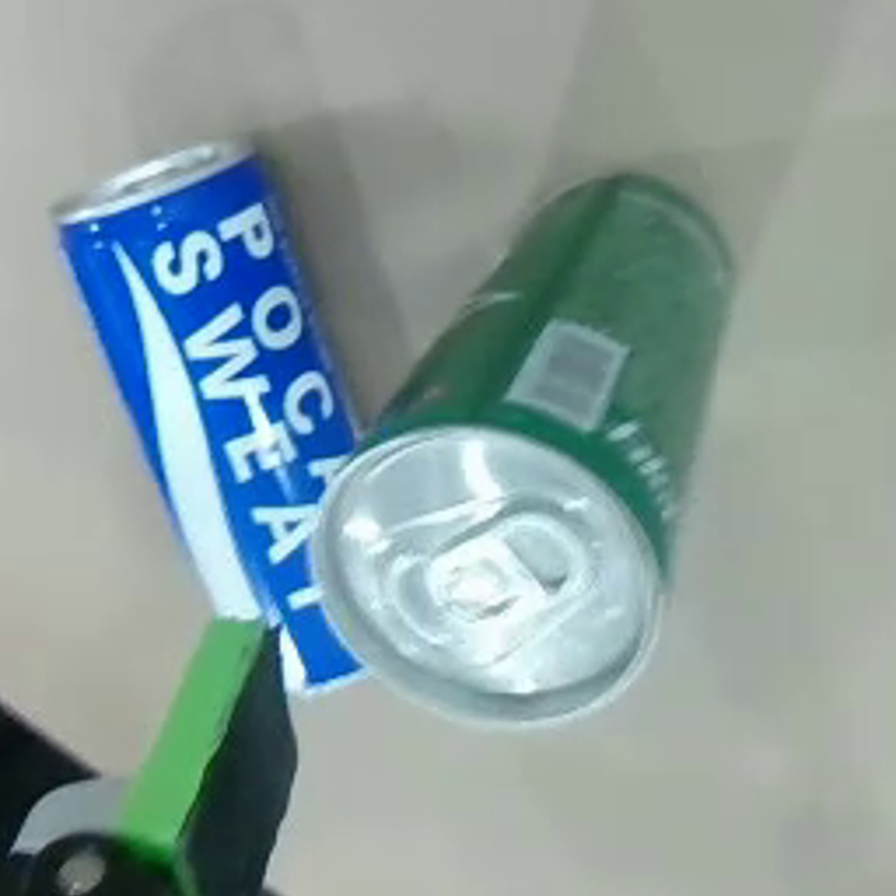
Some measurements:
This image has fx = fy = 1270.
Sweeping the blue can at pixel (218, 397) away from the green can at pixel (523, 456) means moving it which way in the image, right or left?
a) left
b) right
a

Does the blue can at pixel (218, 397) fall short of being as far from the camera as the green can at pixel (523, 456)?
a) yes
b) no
b

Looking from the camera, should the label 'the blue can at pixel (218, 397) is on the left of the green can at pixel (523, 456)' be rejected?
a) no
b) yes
a

